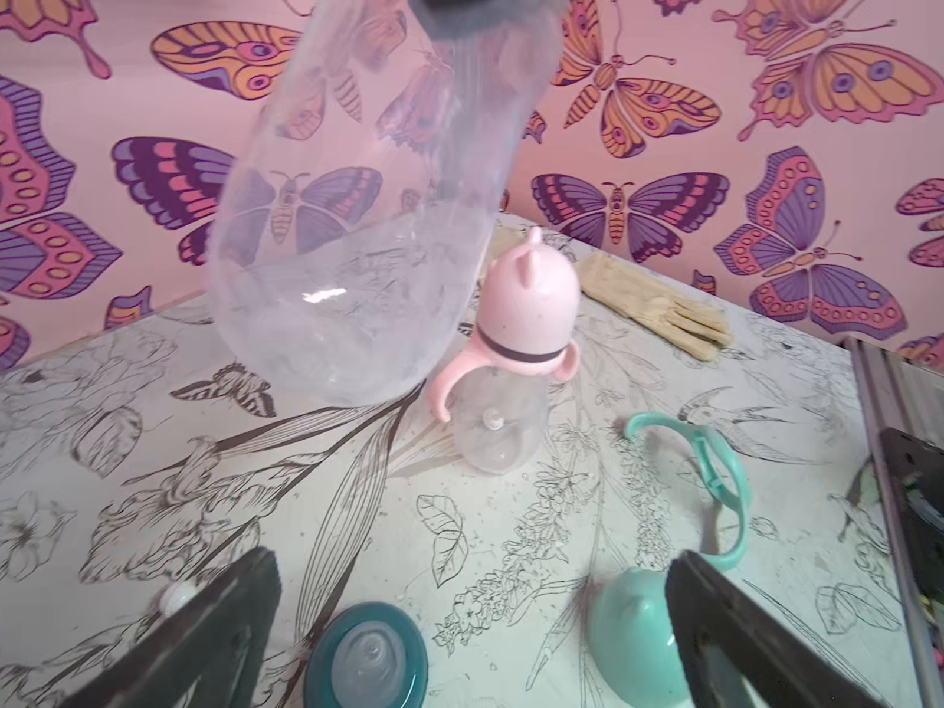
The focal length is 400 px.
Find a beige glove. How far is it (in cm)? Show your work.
Pixel: (656, 300)
Edge pixels: (579, 259), (727, 345)
Apparent size = √((727 − 579)² + (345 − 259)²) = 171 px
Real size ≈ 24.6 cm
Depth = focal length × real size / apparent size = 400 × 24.6 / 171 = 57.5 cm
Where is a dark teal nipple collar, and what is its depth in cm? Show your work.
Pixel: (366, 658)
Edge pixels: (311, 654), (427, 654)
Apparent size = 427 − 311 = 116 px
Real size ≈ 6.4 cm
Depth = focal length × real size / apparent size = 400 × 6.4 / 116 = 22.1 cm
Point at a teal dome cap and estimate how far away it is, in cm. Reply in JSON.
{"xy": [626, 636], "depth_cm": 23.2}
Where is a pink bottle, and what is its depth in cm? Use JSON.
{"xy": [515, 343], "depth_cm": 25.6}
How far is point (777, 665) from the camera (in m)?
0.062
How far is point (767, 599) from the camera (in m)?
0.297
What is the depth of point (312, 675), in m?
0.213
